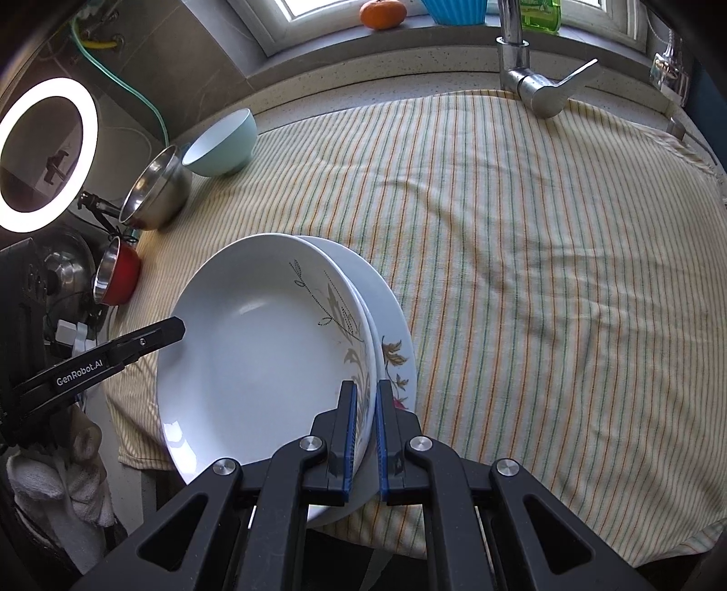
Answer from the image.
The depth of the spot at (x=337, y=326) is 14.6 centimetres.
The camera sees the spot at (x=433, y=386) at a depth of 16.0 centimetres.
From the viewpoint of this photo, the spot at (x=405, y=135) is 22.7 centimetres away.
Of the two, the spot at (x=213, y=348) and the spot at (x=356, y=210), the one nearest the camera is the spot at (x=213, y=348).
